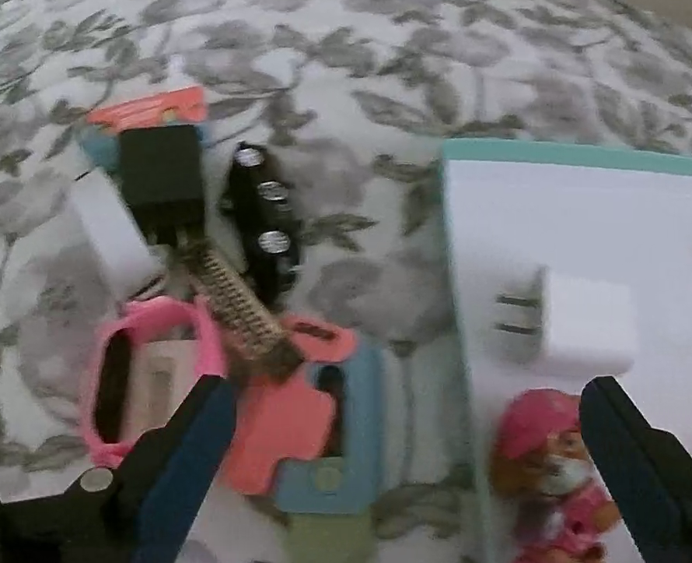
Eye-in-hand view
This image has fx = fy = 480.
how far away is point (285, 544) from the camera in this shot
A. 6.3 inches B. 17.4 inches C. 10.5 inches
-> A.
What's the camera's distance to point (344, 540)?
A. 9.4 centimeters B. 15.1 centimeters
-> B.
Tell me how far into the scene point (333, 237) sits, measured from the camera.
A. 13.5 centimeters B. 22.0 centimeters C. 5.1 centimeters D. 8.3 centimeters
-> B.
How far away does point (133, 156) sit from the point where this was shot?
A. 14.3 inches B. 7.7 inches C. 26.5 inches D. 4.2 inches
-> B.
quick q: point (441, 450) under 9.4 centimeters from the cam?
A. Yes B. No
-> B.
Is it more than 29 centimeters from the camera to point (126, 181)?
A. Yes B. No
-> B.
